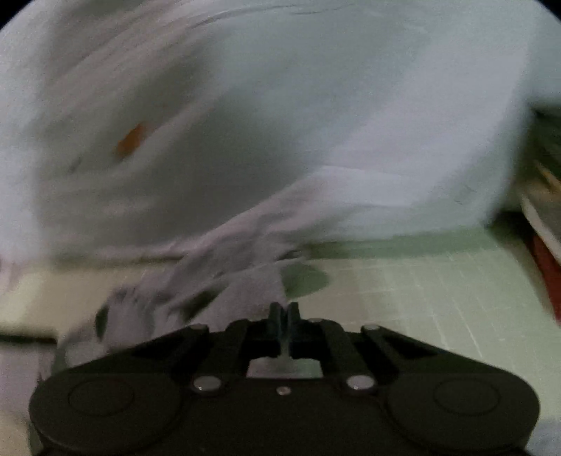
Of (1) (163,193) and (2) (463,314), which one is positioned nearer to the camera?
(2) (463,314)

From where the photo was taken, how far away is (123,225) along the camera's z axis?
14.63 inches

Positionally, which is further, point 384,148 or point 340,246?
point 340,246

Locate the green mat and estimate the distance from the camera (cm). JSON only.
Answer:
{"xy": [420, 288], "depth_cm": 30.0}

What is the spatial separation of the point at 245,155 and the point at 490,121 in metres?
0.313

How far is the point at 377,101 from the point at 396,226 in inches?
6.44

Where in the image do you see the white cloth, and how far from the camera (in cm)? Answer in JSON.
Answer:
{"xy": [316, 123], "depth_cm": 27.2}

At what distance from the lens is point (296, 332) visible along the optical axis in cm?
9.6

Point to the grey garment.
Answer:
(217, 277)

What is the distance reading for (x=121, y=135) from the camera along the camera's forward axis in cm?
27.8

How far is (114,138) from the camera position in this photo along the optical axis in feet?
0.918

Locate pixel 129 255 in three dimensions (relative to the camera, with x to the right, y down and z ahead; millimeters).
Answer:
(-285, 21, 412)

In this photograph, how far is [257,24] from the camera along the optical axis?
0.642ft

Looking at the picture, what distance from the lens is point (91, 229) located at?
380mm

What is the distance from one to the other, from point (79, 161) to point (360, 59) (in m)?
0.418

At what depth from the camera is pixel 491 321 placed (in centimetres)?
23.4

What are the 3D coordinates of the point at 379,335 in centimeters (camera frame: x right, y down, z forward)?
(3.2, 3.1, 8.1)

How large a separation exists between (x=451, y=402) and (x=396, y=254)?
1.111 feet

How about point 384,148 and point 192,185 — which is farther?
point 192,185

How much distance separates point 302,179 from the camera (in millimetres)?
315
